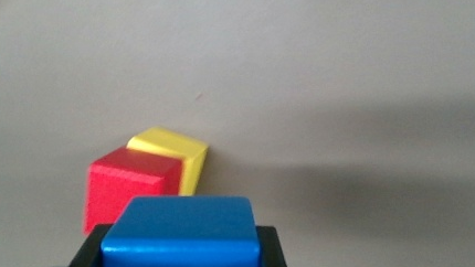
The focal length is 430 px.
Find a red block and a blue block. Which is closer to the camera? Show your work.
Red block: pixel (126, 174), depth ≈ 26.7 cm
Blue block: pixel (180, 255), depth ≈ 13.8 cm
Compare the depths: 13.8 < 26.7
Closer: blue block
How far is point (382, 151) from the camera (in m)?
0.32
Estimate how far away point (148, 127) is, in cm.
35.9
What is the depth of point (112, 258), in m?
0.14
